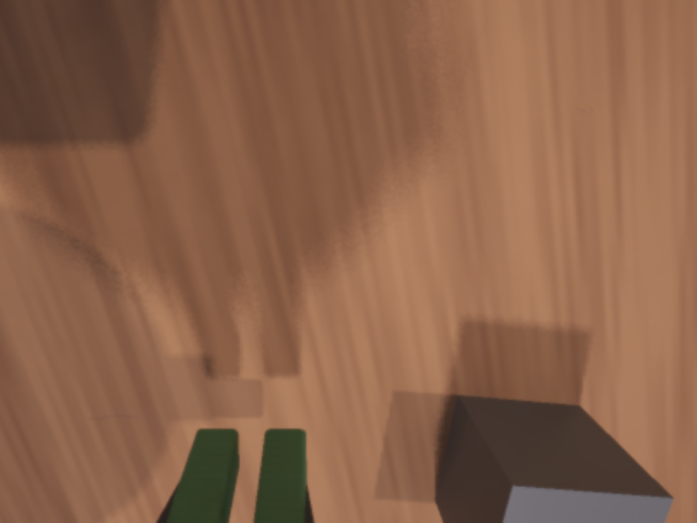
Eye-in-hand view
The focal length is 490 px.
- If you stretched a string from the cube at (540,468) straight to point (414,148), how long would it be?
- I get 66 mm.
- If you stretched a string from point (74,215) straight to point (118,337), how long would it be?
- I get 28 mm.
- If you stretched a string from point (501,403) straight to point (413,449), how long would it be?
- I get 24 mm.
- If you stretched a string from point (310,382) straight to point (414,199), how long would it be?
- I get 48 mm.
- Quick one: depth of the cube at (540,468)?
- Approximately 95 mm.
